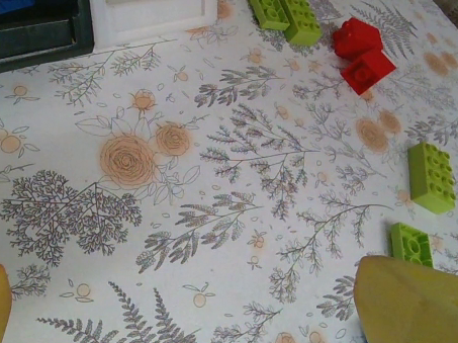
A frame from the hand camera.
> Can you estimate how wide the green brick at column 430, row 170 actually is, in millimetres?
39 millimetres
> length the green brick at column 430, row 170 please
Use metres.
0.067 metres
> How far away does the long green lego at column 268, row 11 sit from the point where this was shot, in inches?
16.1 inches
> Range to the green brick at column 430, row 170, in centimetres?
36.9 centimetres
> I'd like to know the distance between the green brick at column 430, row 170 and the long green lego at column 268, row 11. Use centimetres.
22.0 centimetres
